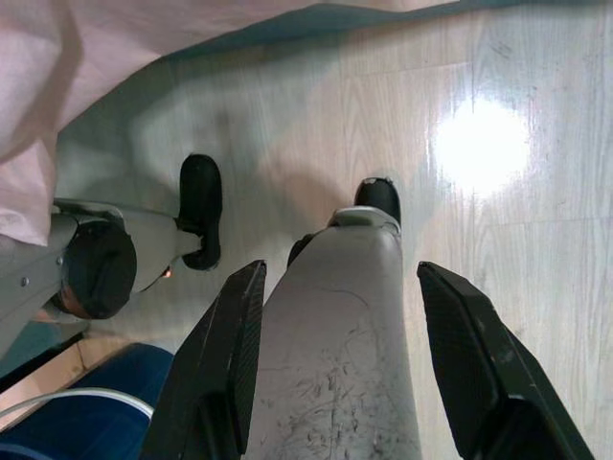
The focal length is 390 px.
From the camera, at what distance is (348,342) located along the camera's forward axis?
0.437ft

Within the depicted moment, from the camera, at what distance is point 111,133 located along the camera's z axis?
0.65 meters

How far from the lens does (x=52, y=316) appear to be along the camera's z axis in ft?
0.98

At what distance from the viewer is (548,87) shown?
20.97 inches

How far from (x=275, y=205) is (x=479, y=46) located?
0.38m

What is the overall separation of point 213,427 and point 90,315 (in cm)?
27.6

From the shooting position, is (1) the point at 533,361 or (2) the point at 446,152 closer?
(1) the point at 533,361

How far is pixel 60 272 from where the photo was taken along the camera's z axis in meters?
0.28

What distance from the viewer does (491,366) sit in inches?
2.84

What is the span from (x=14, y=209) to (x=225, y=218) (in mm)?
410

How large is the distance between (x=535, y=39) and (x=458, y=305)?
0.59 metres

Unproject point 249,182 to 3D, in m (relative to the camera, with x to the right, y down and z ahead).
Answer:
(-0.088, -0.069, 0.631)

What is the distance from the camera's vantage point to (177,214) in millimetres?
662

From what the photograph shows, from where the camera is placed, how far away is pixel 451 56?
1.777 ft

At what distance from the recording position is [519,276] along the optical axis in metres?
0.59

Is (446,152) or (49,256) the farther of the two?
(446,152)

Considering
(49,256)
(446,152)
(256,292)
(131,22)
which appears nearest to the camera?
(256,292)

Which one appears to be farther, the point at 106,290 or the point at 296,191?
the point at 296,191

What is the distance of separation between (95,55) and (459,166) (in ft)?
1.61

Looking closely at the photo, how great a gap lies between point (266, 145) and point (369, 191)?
0.581ft

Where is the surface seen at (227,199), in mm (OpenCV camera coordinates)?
(-127, -41, 644)

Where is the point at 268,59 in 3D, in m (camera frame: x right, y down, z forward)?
(-0.052, -0.248, 0.579)

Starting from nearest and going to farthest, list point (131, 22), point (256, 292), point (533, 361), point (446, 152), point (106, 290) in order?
point (533, 361), point (256, 292), point (131, 22), point (106, 290), point (446, 152)
